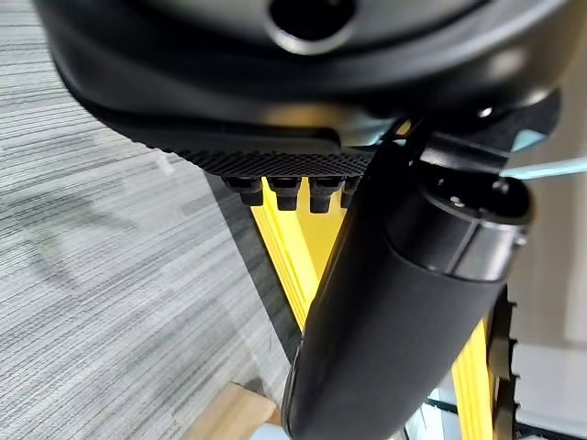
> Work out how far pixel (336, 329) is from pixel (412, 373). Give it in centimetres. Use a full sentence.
Going straight from pixel (336, 329) to pixel (412, 373) covers 2.6 cm.
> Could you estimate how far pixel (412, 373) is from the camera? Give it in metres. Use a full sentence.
The range from the camera to pixel (412, 373) is 0.083 m.
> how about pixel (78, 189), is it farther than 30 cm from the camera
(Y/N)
Y
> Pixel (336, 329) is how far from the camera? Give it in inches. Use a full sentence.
The camera is separated from pixel (336, 329) by 3.4 in.
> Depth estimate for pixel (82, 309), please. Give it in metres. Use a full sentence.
The depth of pixel (82, 309) is 0.555 m.
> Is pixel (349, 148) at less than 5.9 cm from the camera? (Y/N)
N
